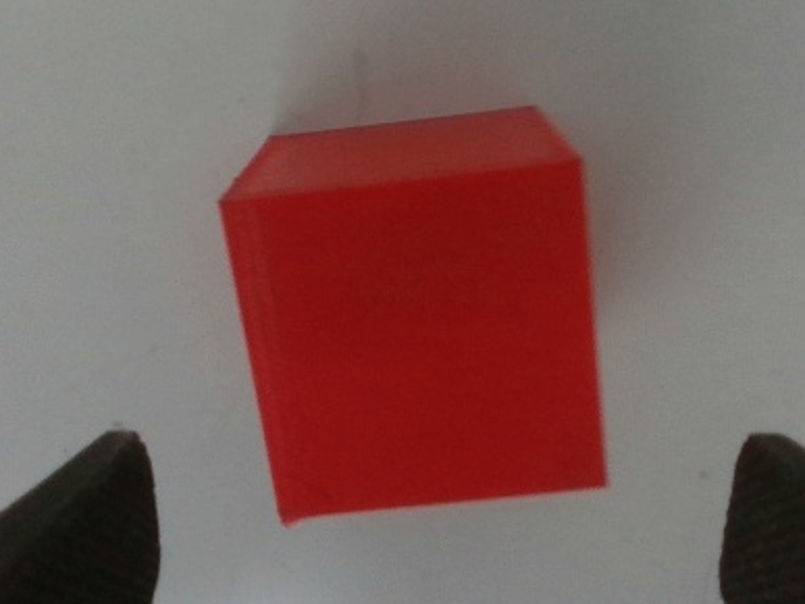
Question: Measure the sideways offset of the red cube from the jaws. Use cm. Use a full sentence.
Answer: Lining my fingers up with the red cube takes a sideways move of 0.2 centimetres to the left.

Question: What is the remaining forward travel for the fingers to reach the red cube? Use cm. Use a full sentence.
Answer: For the fingertips to be even with the red cube, the arm must advance 2.5 centimetres.

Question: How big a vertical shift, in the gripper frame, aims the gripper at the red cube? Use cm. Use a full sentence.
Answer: According to the wrist camera, the red cube sits relative to the claw's center line at 1.3 centimetres up.

